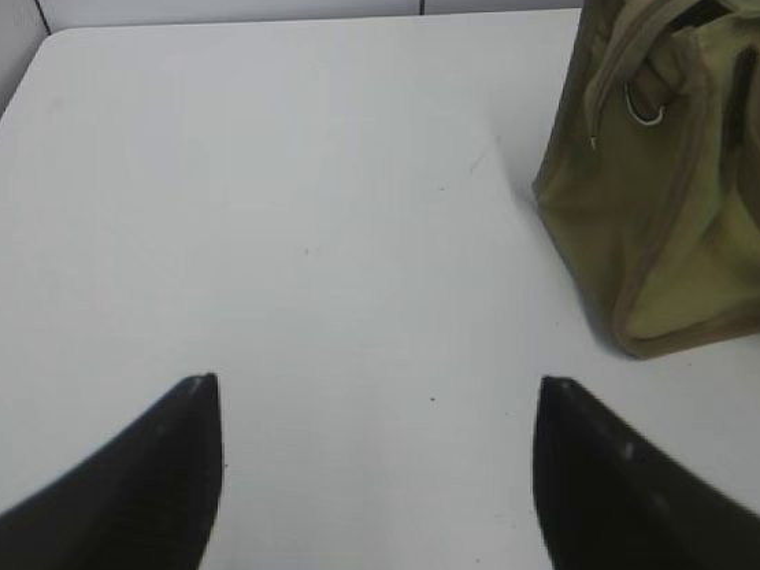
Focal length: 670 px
In the left-right direction, the bag at (692, 171) is displaced from the claw by 156 mm to the right.
The z-distance from the camera to the bag at (692, 171) is 329 mm.
